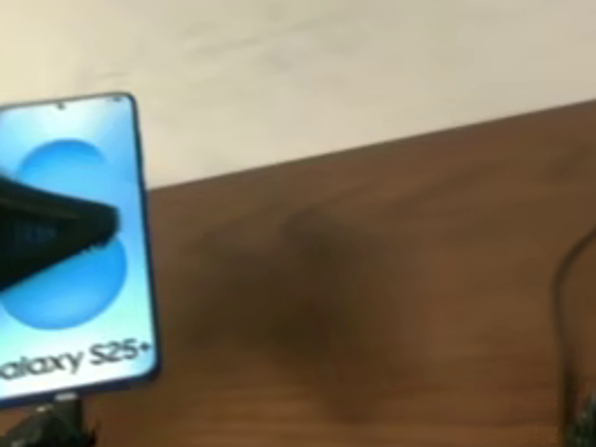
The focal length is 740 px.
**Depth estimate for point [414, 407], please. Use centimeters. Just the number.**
49.5

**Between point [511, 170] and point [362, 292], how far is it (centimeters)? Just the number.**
17.5

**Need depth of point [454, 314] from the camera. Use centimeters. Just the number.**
54.1

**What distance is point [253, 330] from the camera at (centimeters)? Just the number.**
60.2

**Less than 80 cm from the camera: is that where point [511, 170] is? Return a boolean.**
true

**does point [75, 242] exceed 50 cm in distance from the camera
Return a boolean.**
false

